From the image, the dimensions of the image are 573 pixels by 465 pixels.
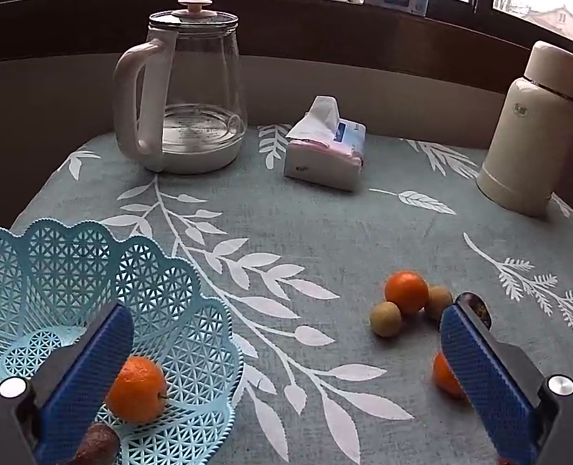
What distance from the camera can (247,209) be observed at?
40.0cm

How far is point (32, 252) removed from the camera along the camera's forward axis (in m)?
0.241

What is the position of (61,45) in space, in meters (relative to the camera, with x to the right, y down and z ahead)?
(-0.398, -0.321, 0.533)

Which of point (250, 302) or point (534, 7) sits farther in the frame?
point (534, 7)

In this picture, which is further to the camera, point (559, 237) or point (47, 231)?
point (559, 237)

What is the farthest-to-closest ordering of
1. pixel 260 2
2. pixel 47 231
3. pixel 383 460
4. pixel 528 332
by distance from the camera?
pixel 260 2
pixel 528 332
pixel 47 231
pixel 383 460

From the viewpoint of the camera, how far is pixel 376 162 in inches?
21.54

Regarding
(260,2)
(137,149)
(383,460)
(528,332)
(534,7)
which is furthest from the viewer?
(534,7)

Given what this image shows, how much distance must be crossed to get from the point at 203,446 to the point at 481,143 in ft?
2.631

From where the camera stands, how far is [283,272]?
33.5 centimetres

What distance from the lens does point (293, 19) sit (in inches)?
22.79

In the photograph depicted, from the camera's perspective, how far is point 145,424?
0.200m

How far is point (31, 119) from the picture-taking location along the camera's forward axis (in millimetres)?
592

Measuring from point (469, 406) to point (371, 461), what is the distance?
0.089 meters

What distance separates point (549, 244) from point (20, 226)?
62.3cm

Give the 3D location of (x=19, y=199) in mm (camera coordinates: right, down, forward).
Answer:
(-566, -59, 673)

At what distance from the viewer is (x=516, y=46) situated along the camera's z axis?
0.633 m

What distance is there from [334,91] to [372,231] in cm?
36.2

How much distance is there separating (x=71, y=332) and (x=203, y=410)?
4.72 inches

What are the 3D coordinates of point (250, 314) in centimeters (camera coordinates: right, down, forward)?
(-2.7, 6.4, 29.2)

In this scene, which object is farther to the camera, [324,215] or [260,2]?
[260,2]

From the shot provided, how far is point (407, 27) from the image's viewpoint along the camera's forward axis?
23.68 inches

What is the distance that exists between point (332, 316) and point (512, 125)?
38.9cm
